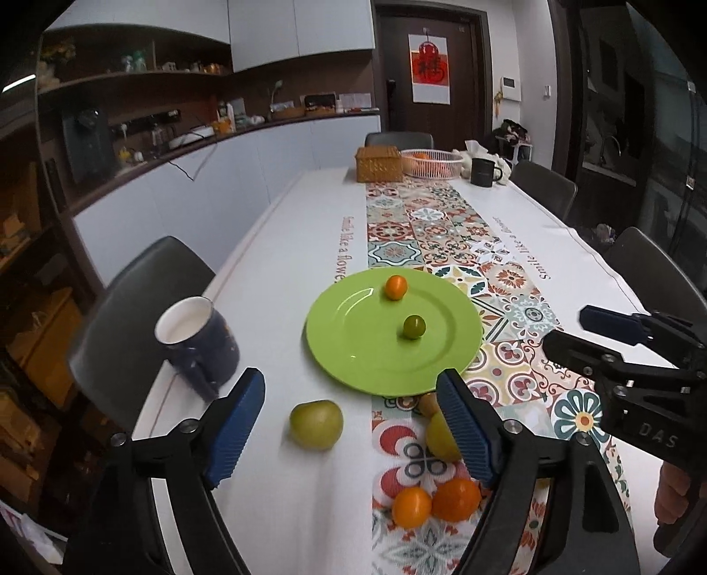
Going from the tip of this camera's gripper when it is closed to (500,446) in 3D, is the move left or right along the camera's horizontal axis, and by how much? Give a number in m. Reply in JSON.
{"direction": "right", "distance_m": 0.048}

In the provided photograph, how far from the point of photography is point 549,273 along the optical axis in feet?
1.354

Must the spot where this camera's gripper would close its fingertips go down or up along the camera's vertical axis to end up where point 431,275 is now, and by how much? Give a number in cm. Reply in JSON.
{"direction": "up", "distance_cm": 7.3}

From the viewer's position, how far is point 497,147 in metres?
1.785

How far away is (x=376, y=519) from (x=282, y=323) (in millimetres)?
276

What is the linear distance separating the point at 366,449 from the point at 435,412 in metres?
0.074

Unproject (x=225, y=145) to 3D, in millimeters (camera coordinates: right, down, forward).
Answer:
(-698, -865, 1224)

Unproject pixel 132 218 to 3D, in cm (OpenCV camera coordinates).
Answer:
(-75.5, -28.5, 68.4)

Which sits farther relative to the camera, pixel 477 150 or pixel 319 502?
pixel 477 150

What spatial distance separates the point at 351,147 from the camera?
1717 mm

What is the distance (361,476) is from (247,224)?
1655 millimetres

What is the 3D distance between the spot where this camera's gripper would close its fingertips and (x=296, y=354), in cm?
21.0

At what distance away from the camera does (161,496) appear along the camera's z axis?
176mm

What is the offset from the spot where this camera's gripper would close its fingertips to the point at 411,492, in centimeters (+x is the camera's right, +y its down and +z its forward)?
(4.8, 11.5, 4.0)

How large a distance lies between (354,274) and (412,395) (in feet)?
0.784

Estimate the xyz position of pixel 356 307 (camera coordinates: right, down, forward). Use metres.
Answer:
(0.008, 0.009, 0.375)

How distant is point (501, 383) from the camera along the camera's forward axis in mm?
264

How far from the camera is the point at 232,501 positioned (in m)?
0.186

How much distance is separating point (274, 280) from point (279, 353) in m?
0.167

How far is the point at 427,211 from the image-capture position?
25.19 inches

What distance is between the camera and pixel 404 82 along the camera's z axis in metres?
1.697

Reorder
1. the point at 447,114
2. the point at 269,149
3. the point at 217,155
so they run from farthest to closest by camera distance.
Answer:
the point at 447,114
the point at 269,149
the point at 217,155

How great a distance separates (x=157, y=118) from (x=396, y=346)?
177.9cm

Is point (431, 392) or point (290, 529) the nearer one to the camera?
point (290, 529)

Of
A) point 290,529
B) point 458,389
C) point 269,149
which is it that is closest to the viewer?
point 458,389

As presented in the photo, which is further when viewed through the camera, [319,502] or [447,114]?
[447,114]

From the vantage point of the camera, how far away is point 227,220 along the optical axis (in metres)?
1.343
